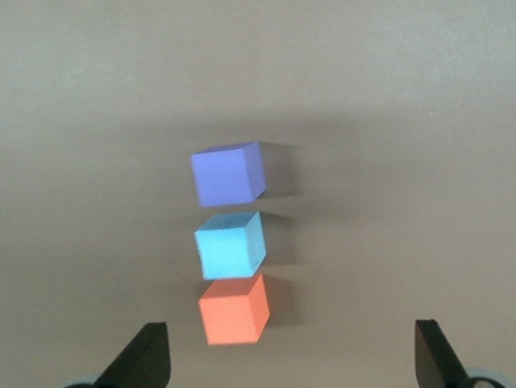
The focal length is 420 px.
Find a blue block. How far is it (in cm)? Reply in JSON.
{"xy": [229, 241], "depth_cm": 46.8}
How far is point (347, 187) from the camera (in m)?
0.50
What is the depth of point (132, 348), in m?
0.13
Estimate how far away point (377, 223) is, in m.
0.50
